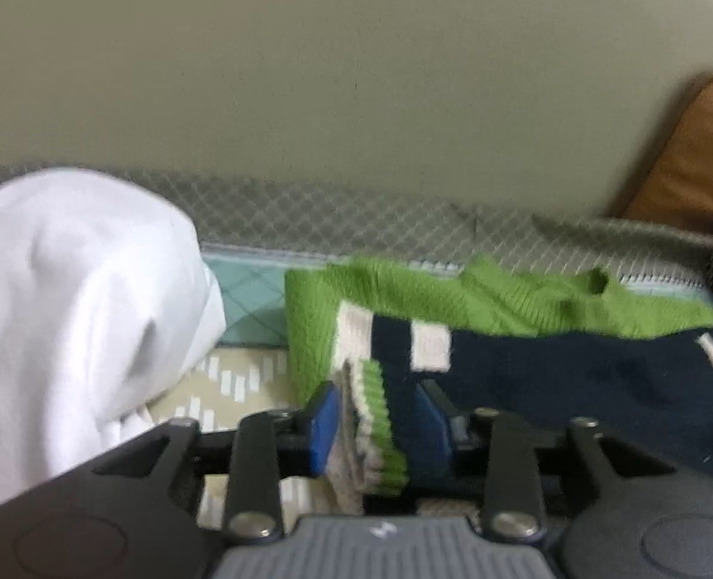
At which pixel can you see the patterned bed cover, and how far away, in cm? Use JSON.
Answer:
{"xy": [228, 386], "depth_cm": 19.6}

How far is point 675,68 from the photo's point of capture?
0.919 feet

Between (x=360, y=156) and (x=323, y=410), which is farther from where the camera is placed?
(x=360, y=156)

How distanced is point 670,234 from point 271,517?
0.44 metres

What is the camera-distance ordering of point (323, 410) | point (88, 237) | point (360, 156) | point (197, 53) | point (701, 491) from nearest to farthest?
point (701, 491), point (323, 410), point (88, 237), point (197, 53), point (360, 156)

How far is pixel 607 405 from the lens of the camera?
19.3cm

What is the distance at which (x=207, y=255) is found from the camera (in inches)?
10.69

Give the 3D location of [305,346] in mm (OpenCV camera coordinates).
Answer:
(-23, 25, 197)

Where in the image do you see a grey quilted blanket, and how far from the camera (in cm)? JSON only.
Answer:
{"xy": [342, 225], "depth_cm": 31.3}

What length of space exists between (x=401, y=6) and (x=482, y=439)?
0.891ft

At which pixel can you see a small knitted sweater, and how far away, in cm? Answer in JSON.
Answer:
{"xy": [582, 374], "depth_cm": 21.1}

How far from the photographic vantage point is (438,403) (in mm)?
116

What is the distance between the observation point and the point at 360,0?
248 mm

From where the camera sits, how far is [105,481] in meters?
0.07

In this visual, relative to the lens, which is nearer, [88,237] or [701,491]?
[701,491]

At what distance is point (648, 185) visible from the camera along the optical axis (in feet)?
1.11

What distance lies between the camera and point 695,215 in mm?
353

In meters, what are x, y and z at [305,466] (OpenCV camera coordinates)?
(-0.011, 0.038, 0.092)

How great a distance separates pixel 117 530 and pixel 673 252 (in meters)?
0.47

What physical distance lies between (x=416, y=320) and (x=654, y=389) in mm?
143
